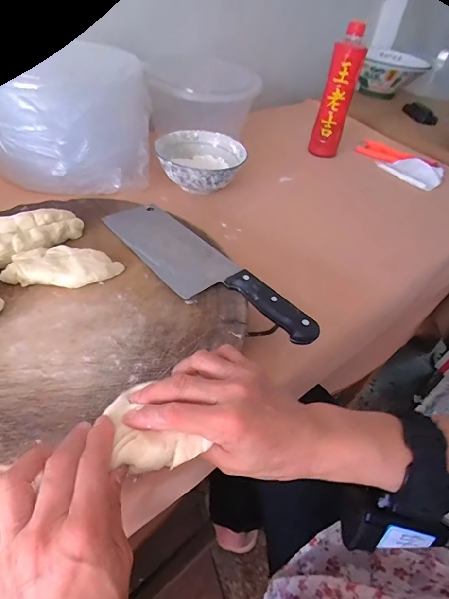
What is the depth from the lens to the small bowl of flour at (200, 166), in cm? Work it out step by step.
Edges: (155, 153), (247, 153)
Physical size across the line of sight ≈ 15.5 cm
Apparent size = 247 − 155 = 92 px
Focal length ≈ 370 px
Depth = focal length × physical size ÷ apparent size = 370 × 15.5 ÷ 92 = 62.3 cm
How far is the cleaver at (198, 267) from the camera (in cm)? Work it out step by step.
Edges: (117, 212), (301, 345)
Physical size across the line of sight ≈ 25.3 cm
Apparent size = √((301 − 117)² + (345 − 212)²) = 227 px
Depth = focal length × physical size ÷ apparent size = 370 × 25.3 ÷ 227 = 41.2 cm
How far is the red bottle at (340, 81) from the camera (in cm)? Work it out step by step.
Edges: (359, 20), (318, 157)
Physical size across the line of sight ≈ 27.9 cm
Apparent size = √((359 − 318)² + (157 − 20)²) = 143 px
Depth = focal length × physical size ÷ apparent size = 370 × 27.9 ÷ 143 = 72.2 cm
